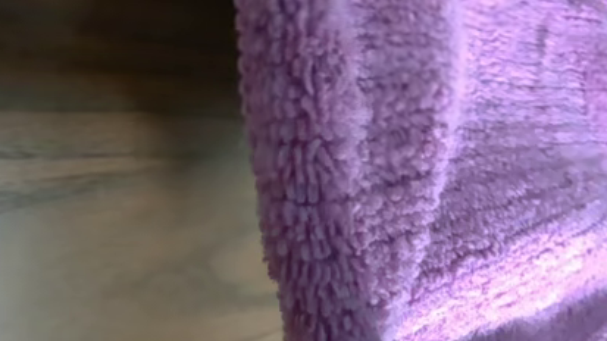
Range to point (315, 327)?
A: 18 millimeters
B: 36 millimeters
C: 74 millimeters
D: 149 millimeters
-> C
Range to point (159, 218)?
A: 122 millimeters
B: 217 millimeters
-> A
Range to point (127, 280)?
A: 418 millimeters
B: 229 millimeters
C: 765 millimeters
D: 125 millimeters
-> D
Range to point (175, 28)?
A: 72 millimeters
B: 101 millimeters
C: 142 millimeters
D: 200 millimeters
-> B
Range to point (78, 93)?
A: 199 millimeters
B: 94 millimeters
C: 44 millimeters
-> B
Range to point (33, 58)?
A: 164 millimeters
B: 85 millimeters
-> B
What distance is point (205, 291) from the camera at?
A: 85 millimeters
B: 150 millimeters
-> B
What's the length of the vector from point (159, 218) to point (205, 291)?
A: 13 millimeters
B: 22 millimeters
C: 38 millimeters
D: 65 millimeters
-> C
